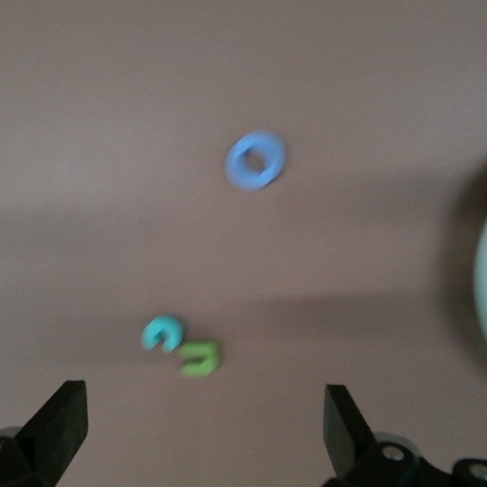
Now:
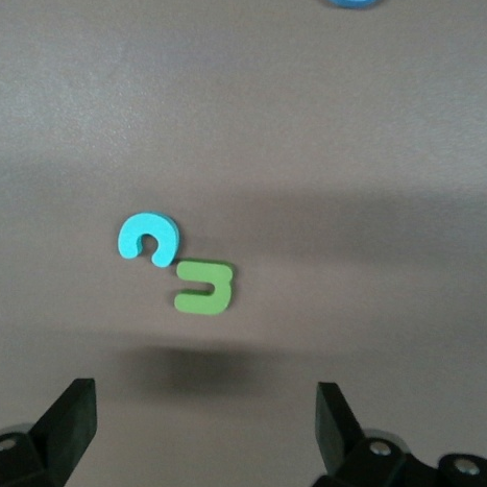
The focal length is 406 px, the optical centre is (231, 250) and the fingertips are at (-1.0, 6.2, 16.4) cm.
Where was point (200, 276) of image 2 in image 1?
[196, 352]
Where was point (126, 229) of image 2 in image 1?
[146, 332]
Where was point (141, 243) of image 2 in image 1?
[157, 337]
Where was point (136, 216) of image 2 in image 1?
[151, 323]
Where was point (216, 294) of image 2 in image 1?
[207, 361]
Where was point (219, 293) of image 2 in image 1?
[209, 360]
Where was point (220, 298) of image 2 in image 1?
[210, 364]
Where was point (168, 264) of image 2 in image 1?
[175, 347]
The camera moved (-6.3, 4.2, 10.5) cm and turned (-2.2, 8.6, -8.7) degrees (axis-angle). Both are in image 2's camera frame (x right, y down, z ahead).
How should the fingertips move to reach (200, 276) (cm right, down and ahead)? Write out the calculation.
In image 1: (196, 352)
Lens distortion: small
With the camera's turn undone = (196, 352) rotated by (2.2, -8.6, 8.7) degrees = (120, 327)
Parallax in x = 120 - 200 = -80 px
Pixels from centre = 120 - 231 = -111 px
Depth = (focal length * move right - pixels from centre * move ahead) / parallax = (406 * (-6.3) - (-111) * 10.5) / (-80) = (-2557.8 - (-1165.5)) / (-80) = -1392.3 / (-80) = 17.4 cm
Right of the camera = (x - centre x) * depth / focal length = (200 - 231) * 17.4 / 406 = -1.3 cm
Down from the camera = (y - centre y) * depth / focal length = (276 - 250) * 17.4 / 406 = 1.1 cm
Offset = (right, down, depth) - fingertips = (-1.3, 1.1, 17.4) - (-1.0, 6.2, 16.4) = (-0.3, -5.1, 1.0) cm
Between the fingers? no
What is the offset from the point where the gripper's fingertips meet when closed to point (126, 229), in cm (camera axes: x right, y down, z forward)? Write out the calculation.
In image 1: (146, 332)
Lens distortion: small
With the camera's turn undone = (146, 332) rotated by (2.2, -8.6, 8.7) degrees = (70, 300)
Parallax in y = 300 - 229 = 71 px
Pixels from centre = 300 - 250 = 50 px
Depth = (focal length * move down - pixels from centre * move ahead) / parallax = (406 * 4.2 - 50 * 10.5) / 71 = (1705.2 - 525) / 71 = 1180.2 / 71 = 16.6 cm
Right of the camera = (x - centre x) * depth / focal length = (126 - 231) * 16.6 / 406 = -4.3 cm
Down from the camera = (y - centre y) * depth / focal length = (229 - 250) * 16.6 / 406 = -0.9 cm
Offset = (right, down, depth) - fingertips = (-4.3, -0.9, 16.6) - (-1.0, 6.2, 16.4) = (-3.3, -7.1, 0.2) cm
Between the fingers? no
